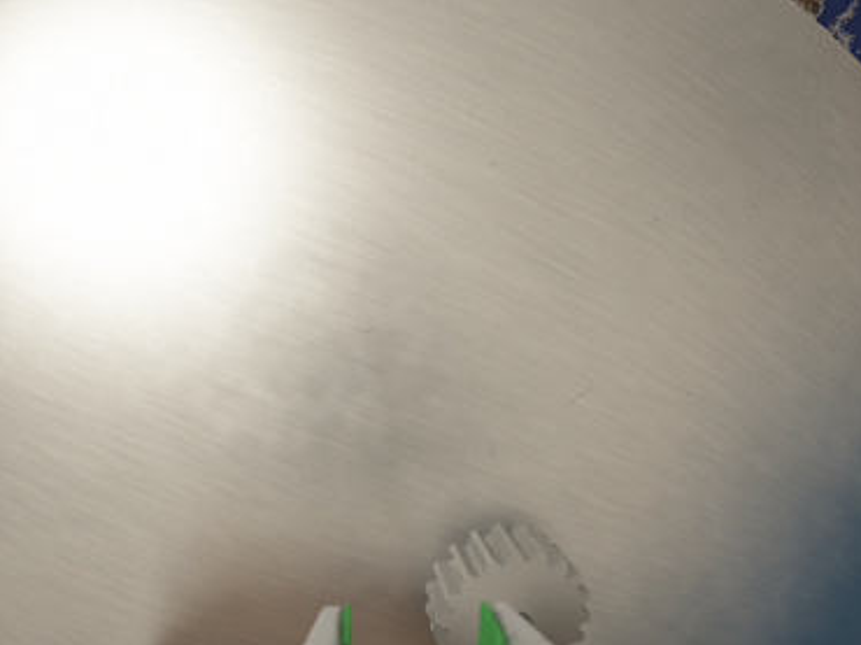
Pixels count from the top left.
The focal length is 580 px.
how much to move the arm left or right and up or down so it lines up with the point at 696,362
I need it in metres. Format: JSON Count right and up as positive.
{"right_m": 0.086, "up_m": 0.050}

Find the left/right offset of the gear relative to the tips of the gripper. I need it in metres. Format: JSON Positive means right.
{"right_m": 0.024}

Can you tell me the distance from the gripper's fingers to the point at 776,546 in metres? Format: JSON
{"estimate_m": 0.142}

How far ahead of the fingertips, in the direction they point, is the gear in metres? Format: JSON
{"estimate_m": 0.028}

